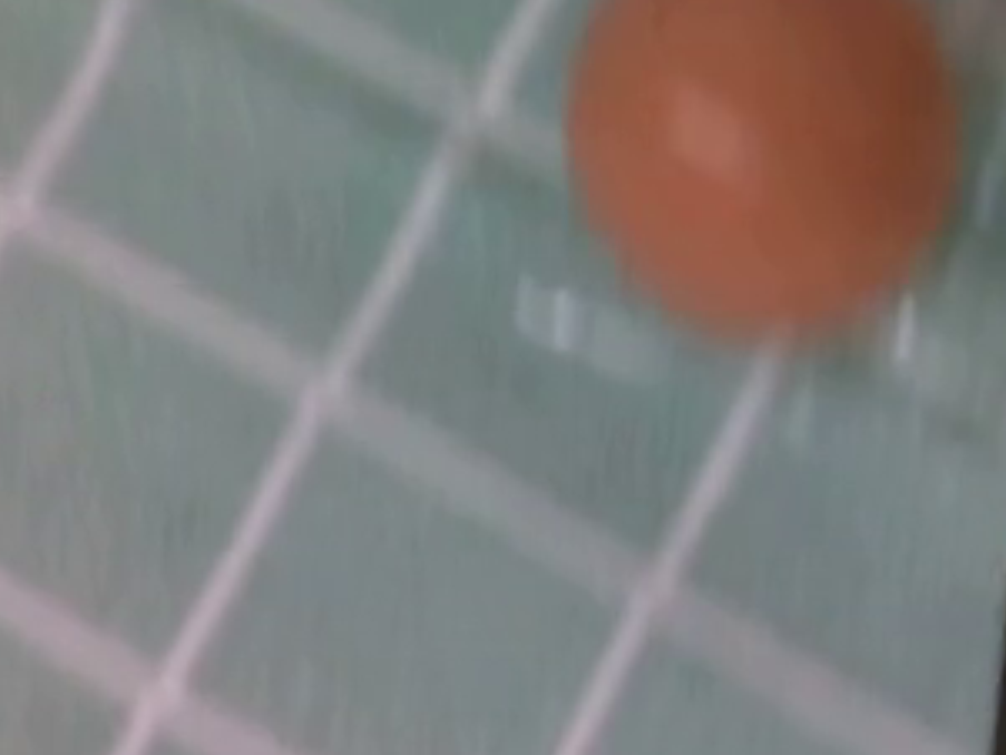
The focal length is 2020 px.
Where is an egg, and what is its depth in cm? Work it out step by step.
Position in the image: (763, 105)
Edge pixels: (566, 121), (957, 121)
Span in pixels = 957 - 566 = 391 px
True span ≈ 4.0 cm
Distance = focal length × true span / span in pixels = 2020 × 4.0 / 391 = 20.7 cm
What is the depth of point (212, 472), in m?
0.25
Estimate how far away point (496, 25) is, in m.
0.26
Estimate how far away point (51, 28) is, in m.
0.26
